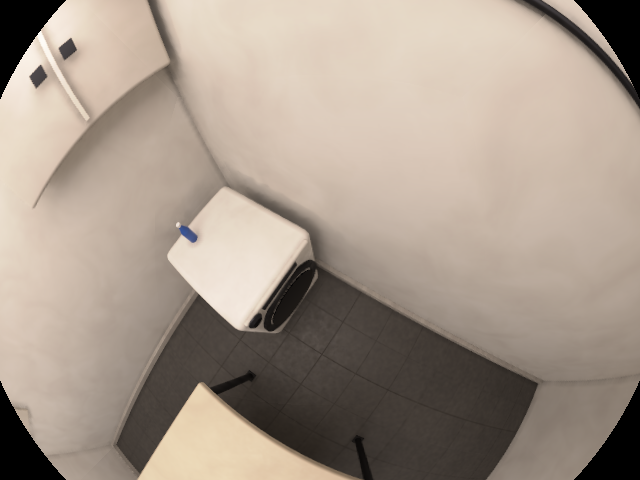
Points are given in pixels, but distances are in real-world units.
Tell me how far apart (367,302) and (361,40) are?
1.769 metres

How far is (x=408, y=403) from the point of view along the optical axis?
1.313 metres

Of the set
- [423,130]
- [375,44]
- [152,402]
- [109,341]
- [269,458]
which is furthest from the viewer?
[152,402]

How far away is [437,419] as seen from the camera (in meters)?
1.193

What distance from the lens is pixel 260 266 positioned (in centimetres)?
103.7

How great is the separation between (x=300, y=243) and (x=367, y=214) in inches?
15.55

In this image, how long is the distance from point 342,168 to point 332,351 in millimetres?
1457

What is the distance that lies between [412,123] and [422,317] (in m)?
1.608

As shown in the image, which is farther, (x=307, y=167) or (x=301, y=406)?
(x=301, y=406)

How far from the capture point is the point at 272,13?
1.009ft

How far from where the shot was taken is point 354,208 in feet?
2.957

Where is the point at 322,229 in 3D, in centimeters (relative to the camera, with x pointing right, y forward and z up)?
(1.5, 128.5, 6.4)

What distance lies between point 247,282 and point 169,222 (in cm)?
83.1

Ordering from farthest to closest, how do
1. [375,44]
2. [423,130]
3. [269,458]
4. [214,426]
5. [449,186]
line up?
[214,426], [269,458], [449,186], [423,130], [375,44]

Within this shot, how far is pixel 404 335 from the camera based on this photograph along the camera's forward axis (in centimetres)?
159.2

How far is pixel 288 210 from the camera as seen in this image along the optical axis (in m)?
1.347

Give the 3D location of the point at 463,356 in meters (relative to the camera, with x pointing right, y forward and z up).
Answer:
(1.338, 1.432, -1.087)

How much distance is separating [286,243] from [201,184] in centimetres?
87.6

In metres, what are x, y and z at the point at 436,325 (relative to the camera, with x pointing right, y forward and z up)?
(1.008, 1.527, -0.740)

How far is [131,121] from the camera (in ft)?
2.173

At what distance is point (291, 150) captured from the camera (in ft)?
2.642

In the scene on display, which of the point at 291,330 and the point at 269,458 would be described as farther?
the point at 291,330

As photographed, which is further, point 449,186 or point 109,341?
point 109,341
